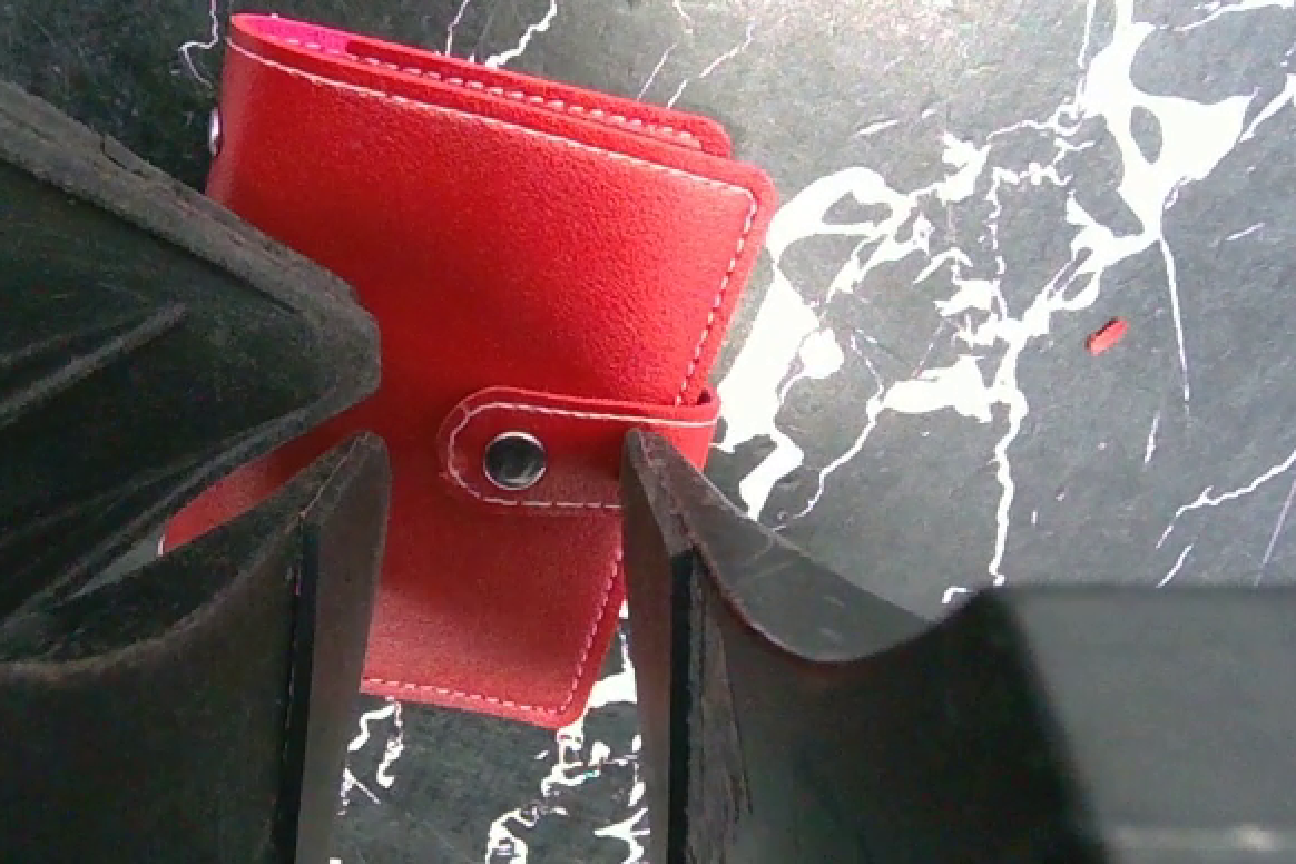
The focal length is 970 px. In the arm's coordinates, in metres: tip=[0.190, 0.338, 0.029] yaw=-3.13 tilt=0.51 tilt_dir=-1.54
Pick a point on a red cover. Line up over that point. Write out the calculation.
Red cover: at (531, 212)
Going straight down, the gripper lands at: (498, 453)
Gap right in the image ~ 0.005 m
Gap up in the image ~ 0.039 m
Image right, in the arm's axes = (cos(yaw), sin(yaw)) = (cos(-3.13), sin(-3.13)) = (-1.000, -0.012)
Image up, in the arm's axes = (-sin(yaw), cos(yaw)) = (0.012, -1.000)
Move = gap right * image right + gap up * image up = 0.005 * (-1.000, -0.012) + 0.039 * (0.012, -1.000) = (-0.005, -0.039) m
Goal = tip + move = (0.190, 0.338) + (-0.005, -0.039) = (0.185, 0.299) m
Length of the move = sqrt((-0.005)**2 + (-0.039)**2) = 0.039 m
Already lined up (within 0.02 m)? 0.039 >= 0.02, so no
